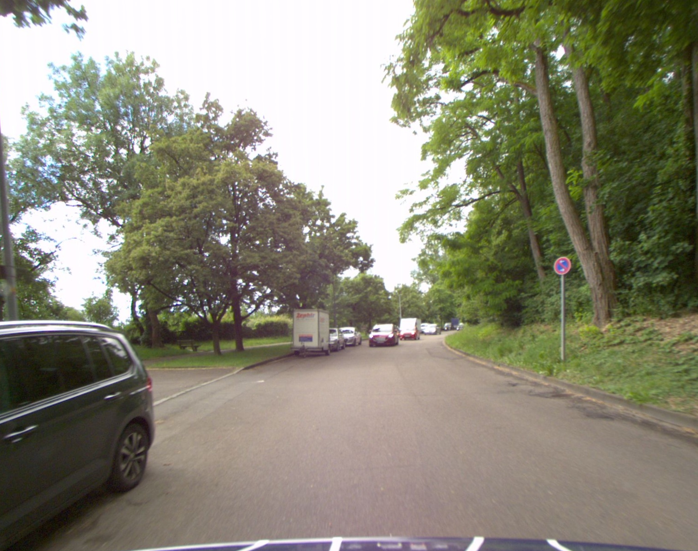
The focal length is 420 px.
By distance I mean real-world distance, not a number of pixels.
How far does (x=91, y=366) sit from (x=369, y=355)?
56.9ft

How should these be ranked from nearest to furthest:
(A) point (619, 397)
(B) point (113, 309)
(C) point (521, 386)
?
1. (A) point (619, 397)
2. (C) point (521, 386)
3. (B) point (113, 309)

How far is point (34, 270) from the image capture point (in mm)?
28561

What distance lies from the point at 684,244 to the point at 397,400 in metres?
7.81

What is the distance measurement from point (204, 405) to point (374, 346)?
66.1 ft

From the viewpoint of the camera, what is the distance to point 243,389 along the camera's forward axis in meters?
10.6

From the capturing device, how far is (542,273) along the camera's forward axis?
62.0 ft

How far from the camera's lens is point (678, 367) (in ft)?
24.8

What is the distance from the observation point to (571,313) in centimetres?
1514

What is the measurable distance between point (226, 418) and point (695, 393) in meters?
7.73

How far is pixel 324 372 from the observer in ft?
47.2

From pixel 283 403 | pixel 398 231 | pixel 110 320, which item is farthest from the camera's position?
pixel 110 320

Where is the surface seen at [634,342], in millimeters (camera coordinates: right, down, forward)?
(6461, 1542, 9559)

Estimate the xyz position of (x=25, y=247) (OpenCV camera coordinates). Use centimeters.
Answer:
(-2153, -174, 2767)

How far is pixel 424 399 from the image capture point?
849cm

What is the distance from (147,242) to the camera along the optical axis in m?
15.6

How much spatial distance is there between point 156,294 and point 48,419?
18.0 meters

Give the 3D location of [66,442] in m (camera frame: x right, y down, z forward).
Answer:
(-2.13, 1.25, 2.95)

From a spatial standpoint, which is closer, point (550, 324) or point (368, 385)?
point (368, 385)

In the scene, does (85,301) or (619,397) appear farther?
(85,301)

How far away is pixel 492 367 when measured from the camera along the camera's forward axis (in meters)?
13.7

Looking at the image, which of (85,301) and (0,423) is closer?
(0,423)

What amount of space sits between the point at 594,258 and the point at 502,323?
12583 millimetres
